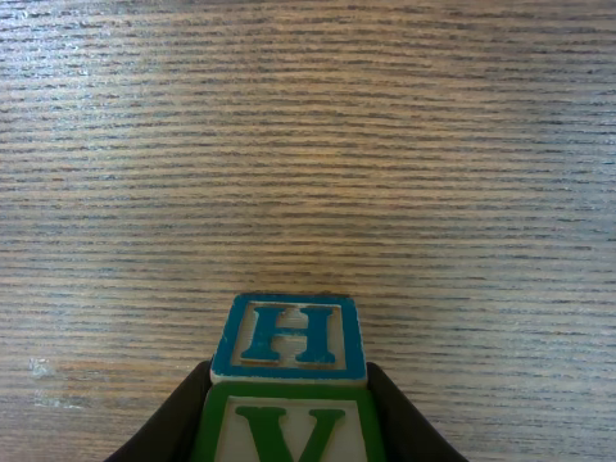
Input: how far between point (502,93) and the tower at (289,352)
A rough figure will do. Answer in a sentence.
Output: The tower at (289,352) lies at a distance from point (502,93) of about 7 cm.
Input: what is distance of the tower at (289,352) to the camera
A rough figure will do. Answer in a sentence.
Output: The photo places the tower at (289,352) at a depth of 8 cm.
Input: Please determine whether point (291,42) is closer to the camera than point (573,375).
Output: Yes
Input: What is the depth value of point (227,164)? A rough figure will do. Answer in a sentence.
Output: Point (227,164) lies at roughly 9 cm from the camera.
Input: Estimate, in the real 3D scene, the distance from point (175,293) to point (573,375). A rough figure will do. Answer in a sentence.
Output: Point (175,293) and point (573,375) are 11 cm apart.
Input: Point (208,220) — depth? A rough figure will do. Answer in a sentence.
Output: The z-distance from the camera to point (208,220) is 10 cm.
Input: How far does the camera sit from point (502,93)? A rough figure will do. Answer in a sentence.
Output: The camera sees point (502,93) at a depth of 9 cm.
